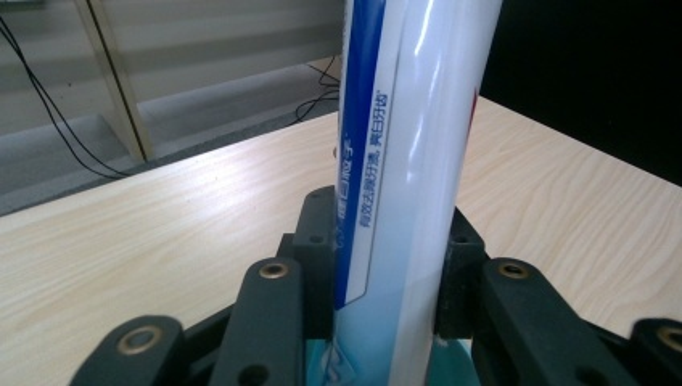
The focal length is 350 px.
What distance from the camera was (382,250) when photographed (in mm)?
72

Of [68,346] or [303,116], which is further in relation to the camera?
[303,116]

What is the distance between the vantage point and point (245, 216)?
0.29m

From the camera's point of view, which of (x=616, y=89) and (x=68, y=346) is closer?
(x=68, y=346)

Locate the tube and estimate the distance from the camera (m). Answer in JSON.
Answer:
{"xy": [410, 161], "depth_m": 0.067}

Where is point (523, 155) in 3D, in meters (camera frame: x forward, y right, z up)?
(0.392, 0.205, 0.043)

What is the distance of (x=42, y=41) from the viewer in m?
1.00

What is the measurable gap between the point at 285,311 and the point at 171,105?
6.340 feet

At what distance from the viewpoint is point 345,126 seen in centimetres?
7.0

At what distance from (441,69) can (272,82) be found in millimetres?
2107

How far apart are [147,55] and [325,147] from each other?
1.16 m

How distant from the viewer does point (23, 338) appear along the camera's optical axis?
201mm

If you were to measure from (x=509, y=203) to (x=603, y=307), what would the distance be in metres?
0.11

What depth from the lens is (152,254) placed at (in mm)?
252

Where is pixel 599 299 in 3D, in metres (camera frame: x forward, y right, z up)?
(0.250, 0.186, -0.077)

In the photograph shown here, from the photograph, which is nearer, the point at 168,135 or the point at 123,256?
the point at 123,256

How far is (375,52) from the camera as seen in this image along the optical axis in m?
0.06

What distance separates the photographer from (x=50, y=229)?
10.34 inches
